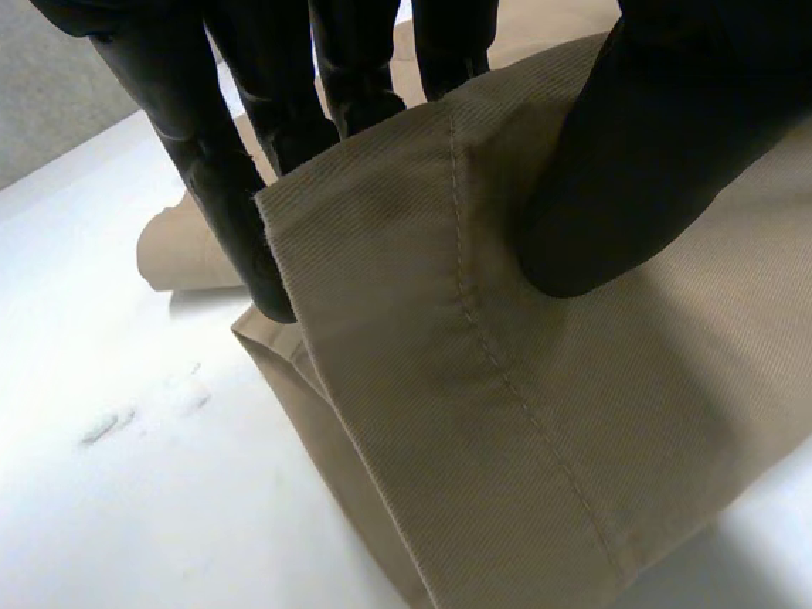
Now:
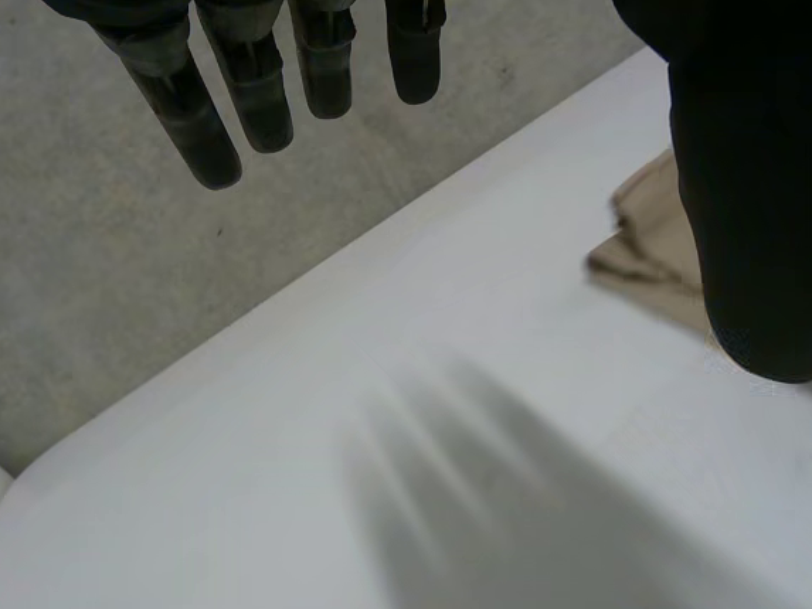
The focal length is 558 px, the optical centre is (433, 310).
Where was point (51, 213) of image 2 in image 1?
out of view
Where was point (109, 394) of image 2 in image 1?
[28, 161]
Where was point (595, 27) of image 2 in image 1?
out of view
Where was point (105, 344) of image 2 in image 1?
[18, 107]
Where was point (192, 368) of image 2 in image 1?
[113, 140]
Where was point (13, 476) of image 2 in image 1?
out of view
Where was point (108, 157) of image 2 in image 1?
out of view
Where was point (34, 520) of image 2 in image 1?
out of view
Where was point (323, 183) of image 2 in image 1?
out of view
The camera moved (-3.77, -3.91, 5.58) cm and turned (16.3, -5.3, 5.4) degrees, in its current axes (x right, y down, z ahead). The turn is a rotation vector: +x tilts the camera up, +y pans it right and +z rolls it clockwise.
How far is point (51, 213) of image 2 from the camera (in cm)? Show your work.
Same point in image 1: out of view, so can't triangulate
Depth by eye ~ 59.8 cm
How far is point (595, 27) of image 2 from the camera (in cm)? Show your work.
Same point in image 1: out of view, so can't triangulate
Depth by eye ~ 77.2 cm
